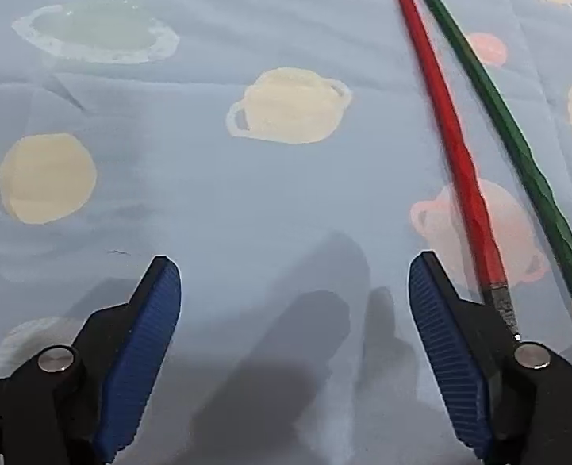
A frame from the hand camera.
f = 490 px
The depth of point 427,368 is 14.0 cm.
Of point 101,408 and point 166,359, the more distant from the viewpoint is point 166,359.
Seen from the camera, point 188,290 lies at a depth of 14.2 cm.
